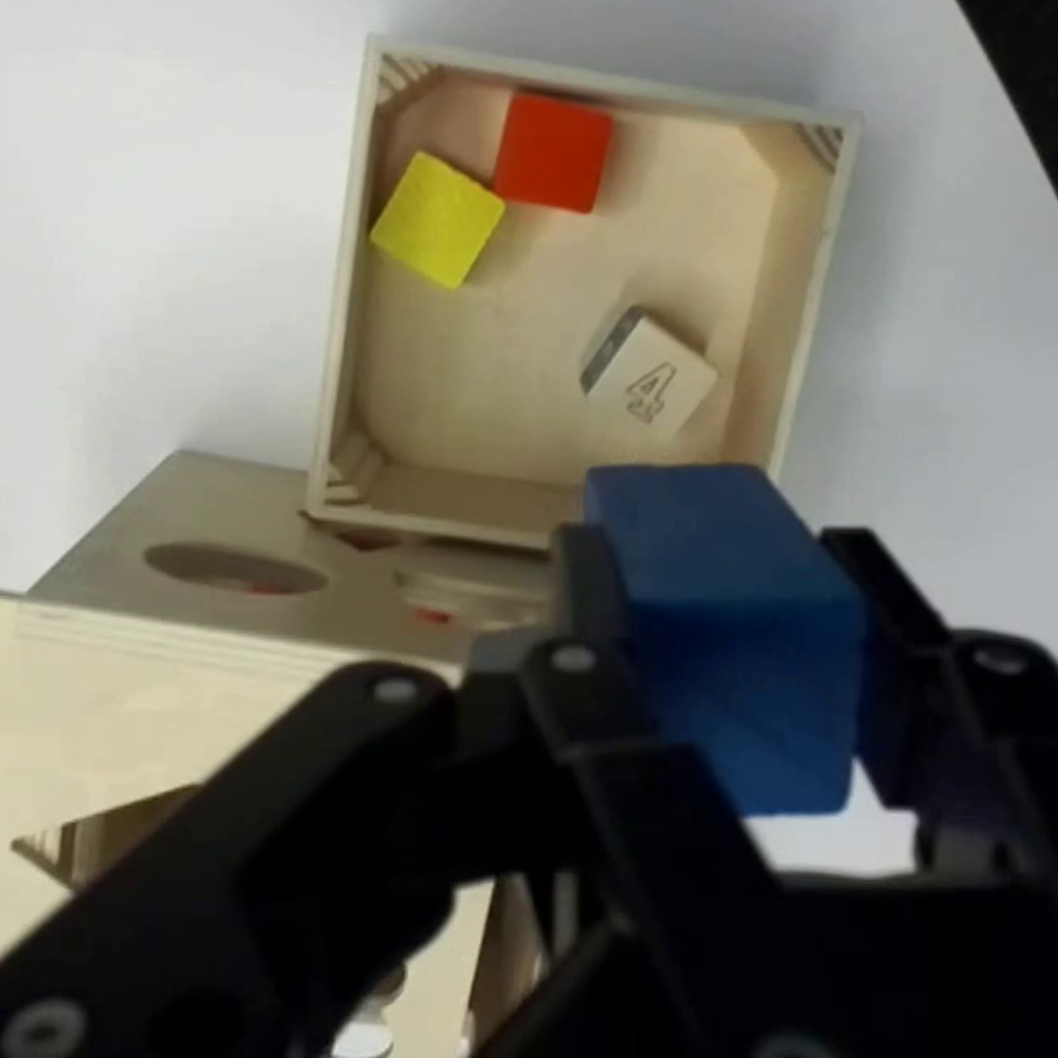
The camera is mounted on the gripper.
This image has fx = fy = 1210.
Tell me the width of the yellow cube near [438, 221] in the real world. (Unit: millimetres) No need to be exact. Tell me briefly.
Around 30 mm, I'd say.
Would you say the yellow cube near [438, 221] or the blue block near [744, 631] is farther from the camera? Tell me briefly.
Farther: the yellow cube
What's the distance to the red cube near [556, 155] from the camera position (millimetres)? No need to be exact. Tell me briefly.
Looks like 348 mm.
